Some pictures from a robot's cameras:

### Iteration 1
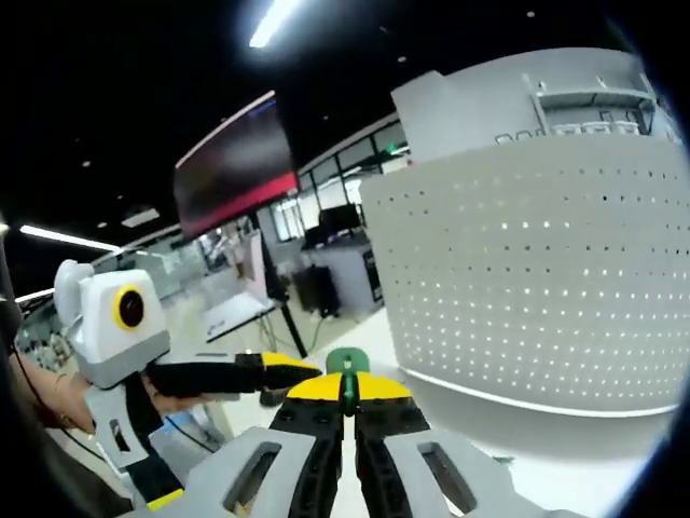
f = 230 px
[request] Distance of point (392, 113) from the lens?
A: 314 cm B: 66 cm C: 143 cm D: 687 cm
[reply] A
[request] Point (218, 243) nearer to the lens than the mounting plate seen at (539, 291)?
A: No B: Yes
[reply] A
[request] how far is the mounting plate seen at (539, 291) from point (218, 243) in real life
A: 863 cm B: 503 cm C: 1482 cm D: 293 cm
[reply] B
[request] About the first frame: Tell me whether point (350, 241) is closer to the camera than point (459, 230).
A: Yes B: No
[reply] B

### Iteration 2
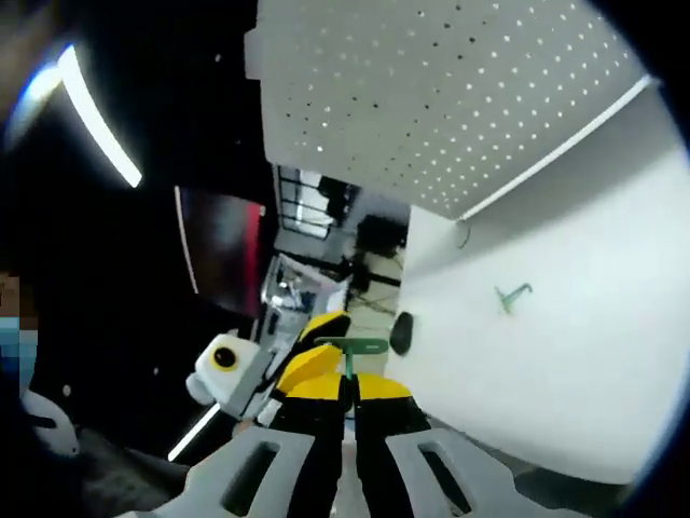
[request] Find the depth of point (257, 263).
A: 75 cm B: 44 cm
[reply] A
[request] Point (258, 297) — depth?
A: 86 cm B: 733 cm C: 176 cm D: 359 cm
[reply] A
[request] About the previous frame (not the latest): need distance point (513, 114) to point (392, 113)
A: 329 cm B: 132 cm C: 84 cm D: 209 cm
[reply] D
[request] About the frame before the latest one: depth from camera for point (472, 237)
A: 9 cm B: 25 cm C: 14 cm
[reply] B
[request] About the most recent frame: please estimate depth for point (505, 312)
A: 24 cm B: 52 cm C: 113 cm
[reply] A
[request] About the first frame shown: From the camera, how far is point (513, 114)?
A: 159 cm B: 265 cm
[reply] A
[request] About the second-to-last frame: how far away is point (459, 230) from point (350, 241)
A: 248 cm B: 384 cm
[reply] A
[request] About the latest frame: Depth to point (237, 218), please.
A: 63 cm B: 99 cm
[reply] A
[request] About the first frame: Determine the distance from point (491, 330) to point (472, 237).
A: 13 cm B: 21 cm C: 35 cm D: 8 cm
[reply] A
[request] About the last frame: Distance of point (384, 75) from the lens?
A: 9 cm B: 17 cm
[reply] B
